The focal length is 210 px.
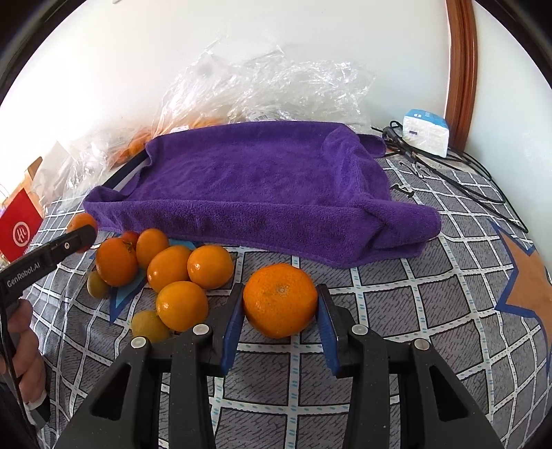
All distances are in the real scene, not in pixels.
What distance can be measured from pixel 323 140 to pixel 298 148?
1.50 inches

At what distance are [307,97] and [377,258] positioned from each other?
326 millimetres

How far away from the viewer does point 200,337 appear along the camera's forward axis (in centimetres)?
7.0

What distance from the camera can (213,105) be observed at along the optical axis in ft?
1.176

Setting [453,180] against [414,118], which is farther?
[414,118]

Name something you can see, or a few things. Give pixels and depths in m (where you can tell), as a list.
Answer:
- red box (21, 228)
- small red tomato (130, 237): 0.164 m

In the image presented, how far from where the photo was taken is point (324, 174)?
229 millimetres

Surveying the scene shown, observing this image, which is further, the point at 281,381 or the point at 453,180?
the point at 453,180

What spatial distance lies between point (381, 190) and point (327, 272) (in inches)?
3.97

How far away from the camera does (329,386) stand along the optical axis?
0.306 feet

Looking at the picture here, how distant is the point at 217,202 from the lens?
0.153 meters

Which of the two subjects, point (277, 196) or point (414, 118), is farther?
point (414, 118)

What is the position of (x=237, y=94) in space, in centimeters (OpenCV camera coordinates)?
(-8.5, -27.9, 35.1)

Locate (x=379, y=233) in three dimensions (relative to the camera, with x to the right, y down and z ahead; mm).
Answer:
(67, -1, 134)

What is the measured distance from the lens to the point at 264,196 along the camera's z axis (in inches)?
8.14

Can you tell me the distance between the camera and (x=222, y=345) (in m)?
0.068

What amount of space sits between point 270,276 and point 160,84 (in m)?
0.535

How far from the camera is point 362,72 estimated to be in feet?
0.922
